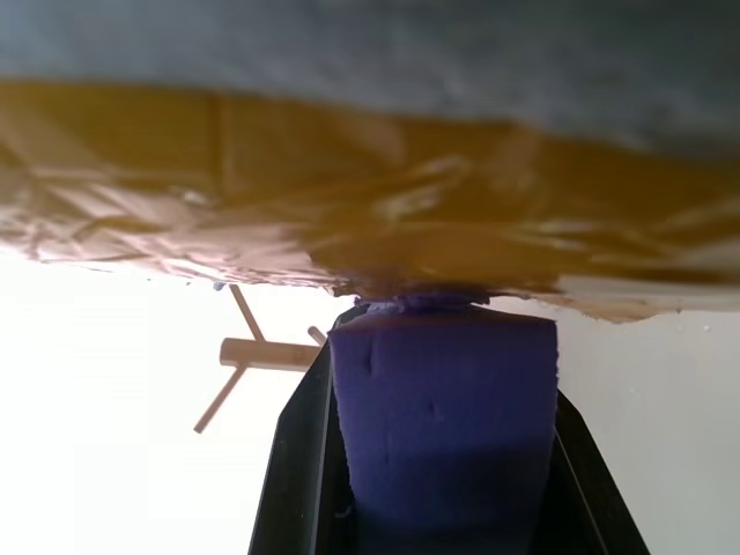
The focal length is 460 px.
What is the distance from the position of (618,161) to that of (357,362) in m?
0.04

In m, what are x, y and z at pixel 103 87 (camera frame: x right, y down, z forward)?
(-0.026, -0.019, 0.044)

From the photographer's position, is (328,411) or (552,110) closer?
(552,110)

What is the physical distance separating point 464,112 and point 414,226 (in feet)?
0.05

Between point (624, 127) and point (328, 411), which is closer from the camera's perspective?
point (624, 127)

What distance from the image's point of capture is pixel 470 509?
60 mm

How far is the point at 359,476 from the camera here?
6.0cm

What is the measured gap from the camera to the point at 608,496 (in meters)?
0.06

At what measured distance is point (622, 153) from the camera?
0.143 feet

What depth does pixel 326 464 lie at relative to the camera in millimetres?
64

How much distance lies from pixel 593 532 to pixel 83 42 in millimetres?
79

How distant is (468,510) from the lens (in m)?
0.06

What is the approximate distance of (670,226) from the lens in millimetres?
50

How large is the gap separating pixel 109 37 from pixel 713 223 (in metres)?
0.06

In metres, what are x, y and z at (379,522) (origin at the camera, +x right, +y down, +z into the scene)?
(0.001, 0.033, 0.061)

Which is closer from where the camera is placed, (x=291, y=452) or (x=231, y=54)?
(x=231, y=54)

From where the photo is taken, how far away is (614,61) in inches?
1.53

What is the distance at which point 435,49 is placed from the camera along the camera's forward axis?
0.04 m

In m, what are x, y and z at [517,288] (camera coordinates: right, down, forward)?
(0.021, 0.001, 0.066)

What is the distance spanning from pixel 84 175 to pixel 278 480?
0.05 m
